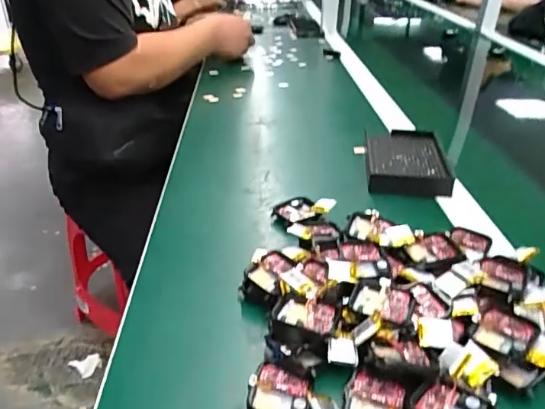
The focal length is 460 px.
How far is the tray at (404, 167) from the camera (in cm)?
56.3
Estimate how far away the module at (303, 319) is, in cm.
31.8
